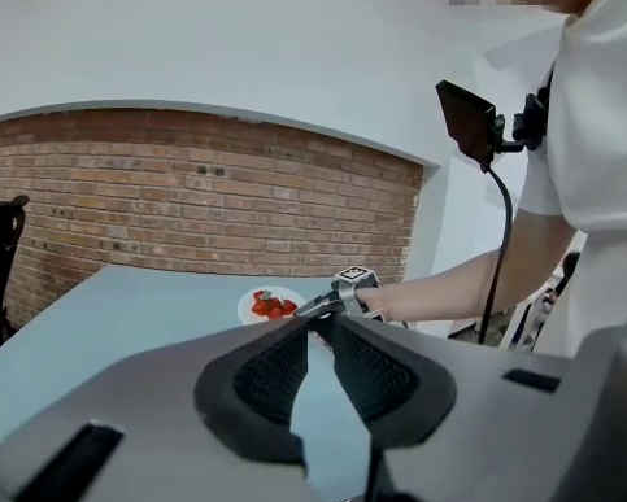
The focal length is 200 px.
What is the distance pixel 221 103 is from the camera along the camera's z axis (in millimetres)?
516

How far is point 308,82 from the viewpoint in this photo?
564 mm

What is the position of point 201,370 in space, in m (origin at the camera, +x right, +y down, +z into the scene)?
(-0.038, 0.042, 0.059)

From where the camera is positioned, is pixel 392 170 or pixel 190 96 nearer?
pixel 190 96

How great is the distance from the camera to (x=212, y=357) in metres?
0.068

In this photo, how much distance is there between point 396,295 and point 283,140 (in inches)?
28.59

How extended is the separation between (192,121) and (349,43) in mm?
732

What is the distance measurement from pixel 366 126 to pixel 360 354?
2.715ft

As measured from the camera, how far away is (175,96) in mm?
462

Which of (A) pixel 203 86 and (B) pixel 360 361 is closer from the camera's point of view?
(B) pixel 360 361

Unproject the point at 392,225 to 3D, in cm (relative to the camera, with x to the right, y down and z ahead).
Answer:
(44.1, -13.9, 103.4)

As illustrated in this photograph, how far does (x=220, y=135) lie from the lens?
66.2 centimetres

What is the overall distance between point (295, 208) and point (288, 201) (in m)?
0.041

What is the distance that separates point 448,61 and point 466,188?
772 mm

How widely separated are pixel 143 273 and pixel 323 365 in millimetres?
788

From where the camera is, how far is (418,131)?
2.454ft

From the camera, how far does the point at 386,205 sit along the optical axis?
986 millimetres

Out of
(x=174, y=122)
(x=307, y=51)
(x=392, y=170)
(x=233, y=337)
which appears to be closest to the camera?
(x=233, y=337)

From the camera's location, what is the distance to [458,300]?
29.4cm

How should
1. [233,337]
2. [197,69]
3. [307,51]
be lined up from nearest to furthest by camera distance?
[233,337]
[197,69]
[307,51]

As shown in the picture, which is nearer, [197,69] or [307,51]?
[197,69]

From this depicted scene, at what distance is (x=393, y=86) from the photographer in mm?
645

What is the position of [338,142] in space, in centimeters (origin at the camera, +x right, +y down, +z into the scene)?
(11.2, -49.8, 80.5)
